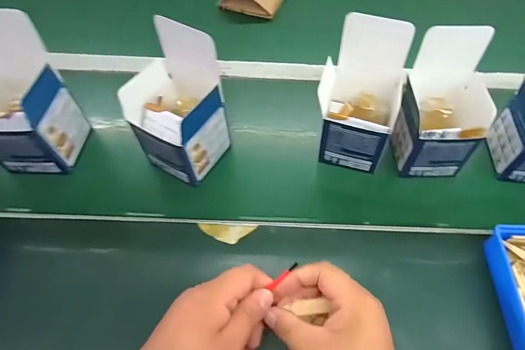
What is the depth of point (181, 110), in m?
0.371
